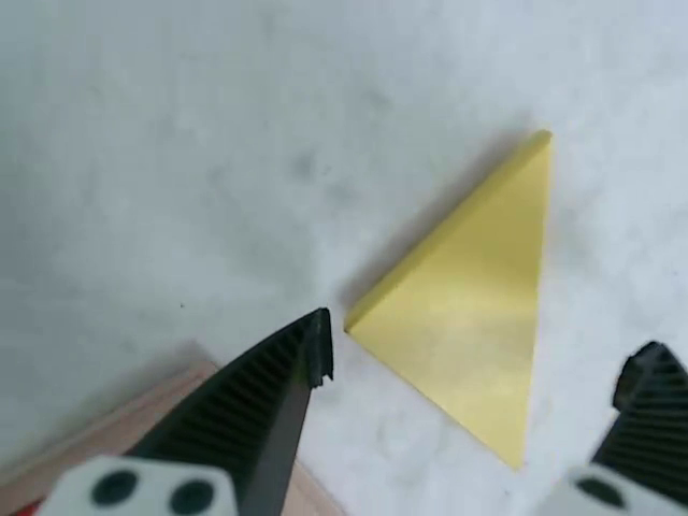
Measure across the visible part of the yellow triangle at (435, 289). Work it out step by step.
True size ~ 4.5 cm
Edge pixels: (378, 283), (537, 300)
Apparent size = sqrt((537 - 378)**2 + (300 - 283)**2) = 160 px
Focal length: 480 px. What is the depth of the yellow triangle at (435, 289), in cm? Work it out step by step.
Distance = focal length * true size / apparent size = 480 * 4.5 / 160 = 13.5 cm
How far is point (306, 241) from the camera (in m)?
0.132
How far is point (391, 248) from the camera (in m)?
0.133
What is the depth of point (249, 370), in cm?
10.2
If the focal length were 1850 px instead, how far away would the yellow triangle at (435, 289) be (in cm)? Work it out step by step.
Distance = focal length * true size / apparent size = 1850 * 4.5 / 160 = 52.0 cm
